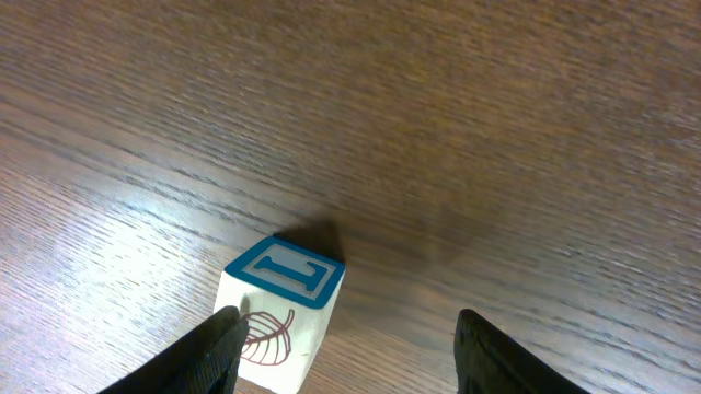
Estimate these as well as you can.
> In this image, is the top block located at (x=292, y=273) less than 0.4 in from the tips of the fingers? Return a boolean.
False
